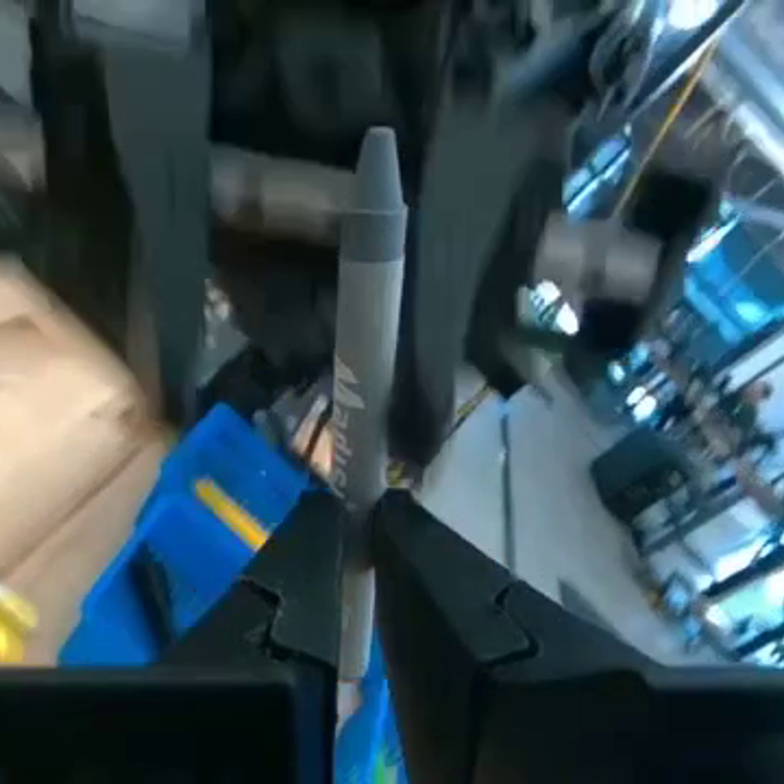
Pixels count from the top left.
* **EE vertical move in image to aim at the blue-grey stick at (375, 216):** up
